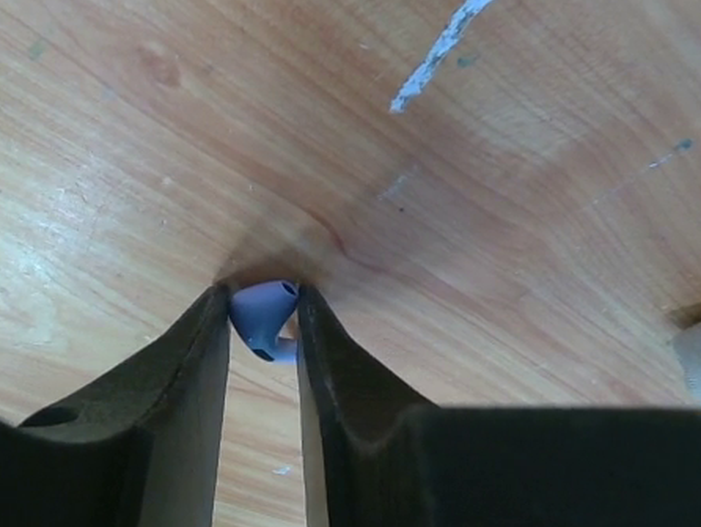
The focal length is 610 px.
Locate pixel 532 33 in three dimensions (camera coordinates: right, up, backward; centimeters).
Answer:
(2.9, 3.7, -9.9)

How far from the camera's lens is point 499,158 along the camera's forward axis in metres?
0.119

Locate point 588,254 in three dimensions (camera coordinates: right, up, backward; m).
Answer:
(0.052, 0.002, -0.140)

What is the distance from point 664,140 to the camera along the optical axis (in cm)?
11.7

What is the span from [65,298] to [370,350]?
0.080m

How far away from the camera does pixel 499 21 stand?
97 mm

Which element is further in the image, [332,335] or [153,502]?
[332,335]

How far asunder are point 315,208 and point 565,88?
5.2 cm

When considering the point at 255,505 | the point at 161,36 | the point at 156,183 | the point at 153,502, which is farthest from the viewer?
the point at 255,505

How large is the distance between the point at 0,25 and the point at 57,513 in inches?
3.25

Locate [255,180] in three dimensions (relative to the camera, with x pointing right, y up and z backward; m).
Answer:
(-0.019, 0.017, -0.121)

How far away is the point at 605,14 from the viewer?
0.319ft

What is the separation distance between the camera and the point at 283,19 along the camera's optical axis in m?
0.096

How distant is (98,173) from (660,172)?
0.111 metres

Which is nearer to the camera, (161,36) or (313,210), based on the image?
(161,36)

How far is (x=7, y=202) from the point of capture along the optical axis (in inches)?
4.86

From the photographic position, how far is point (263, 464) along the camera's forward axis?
0.222 m

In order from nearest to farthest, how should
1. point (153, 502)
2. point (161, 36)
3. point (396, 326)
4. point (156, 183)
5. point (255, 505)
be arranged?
point (153, 502) → point (161, 36) → point (156, 183) → point (396, 326) → point (255, 505)

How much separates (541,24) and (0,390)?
0.181 metres

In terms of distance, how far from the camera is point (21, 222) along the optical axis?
12.9 centimetres

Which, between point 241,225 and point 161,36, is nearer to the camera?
point 161,36

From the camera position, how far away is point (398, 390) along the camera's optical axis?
3.44 inches
